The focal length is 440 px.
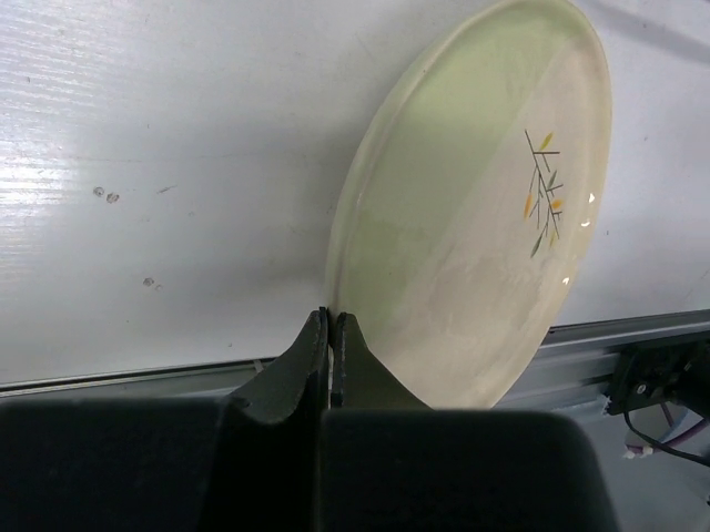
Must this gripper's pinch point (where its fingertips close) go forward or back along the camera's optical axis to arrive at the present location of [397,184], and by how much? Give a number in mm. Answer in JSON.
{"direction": "forward", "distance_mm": 39}

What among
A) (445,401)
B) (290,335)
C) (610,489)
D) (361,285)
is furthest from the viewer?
(610,489)

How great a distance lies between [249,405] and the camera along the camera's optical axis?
72mm

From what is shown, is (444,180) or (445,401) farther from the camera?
(445,401)

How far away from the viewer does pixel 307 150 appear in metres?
0.194

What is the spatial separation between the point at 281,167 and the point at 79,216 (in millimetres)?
83

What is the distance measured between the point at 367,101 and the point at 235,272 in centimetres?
9.9

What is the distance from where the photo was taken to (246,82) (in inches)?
6.82

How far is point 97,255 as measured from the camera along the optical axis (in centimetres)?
17.6

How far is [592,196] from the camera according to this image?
26.9 cm

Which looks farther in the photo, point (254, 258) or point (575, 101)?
point (575, 101)

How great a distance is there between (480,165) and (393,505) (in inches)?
8.26

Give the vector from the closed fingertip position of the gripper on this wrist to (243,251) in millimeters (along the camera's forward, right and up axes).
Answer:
(51, -45, 26)

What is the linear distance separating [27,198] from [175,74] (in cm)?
7.2

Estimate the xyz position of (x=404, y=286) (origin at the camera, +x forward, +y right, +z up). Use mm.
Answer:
(199, 23, -8)

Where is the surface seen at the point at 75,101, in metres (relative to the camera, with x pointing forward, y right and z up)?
(0.154, -0.099, 0.060)

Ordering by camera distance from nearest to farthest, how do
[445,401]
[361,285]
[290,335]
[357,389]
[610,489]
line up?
[357,389], [361,285], [290,335], [445,401], [610,489]

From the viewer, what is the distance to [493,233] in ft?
0.780

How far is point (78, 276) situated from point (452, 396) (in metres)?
0.199

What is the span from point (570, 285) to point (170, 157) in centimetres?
25.1

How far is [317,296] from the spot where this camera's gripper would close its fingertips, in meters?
0.078

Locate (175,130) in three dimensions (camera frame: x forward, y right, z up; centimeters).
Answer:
(17.0, -7.0, 5.5)

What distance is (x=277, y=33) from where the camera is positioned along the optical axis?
17.1 centimetres

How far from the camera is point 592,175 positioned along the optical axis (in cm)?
26.4

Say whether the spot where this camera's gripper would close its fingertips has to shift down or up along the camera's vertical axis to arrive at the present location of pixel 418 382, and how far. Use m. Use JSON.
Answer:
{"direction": "down", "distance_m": 0.042}

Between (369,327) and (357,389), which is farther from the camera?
(369,327)

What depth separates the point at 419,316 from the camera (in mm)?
212
